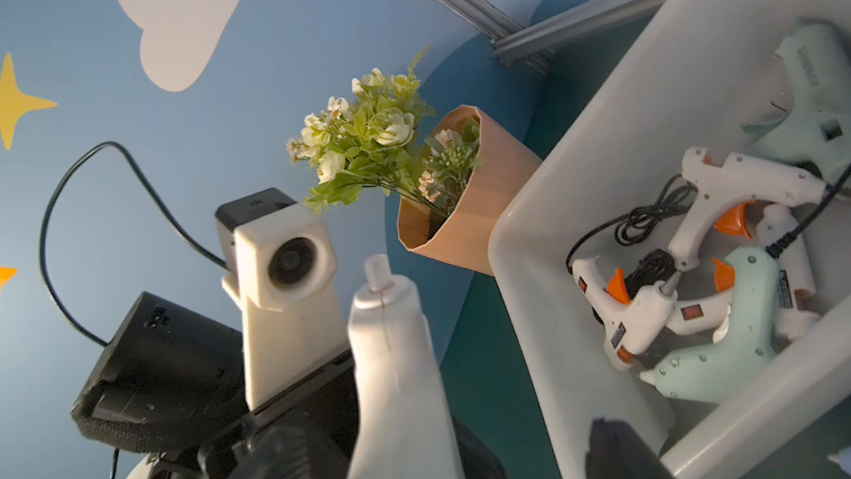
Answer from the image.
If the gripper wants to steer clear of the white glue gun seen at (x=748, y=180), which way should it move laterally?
left
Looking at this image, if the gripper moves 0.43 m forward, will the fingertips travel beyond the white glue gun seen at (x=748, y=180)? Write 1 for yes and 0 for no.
1
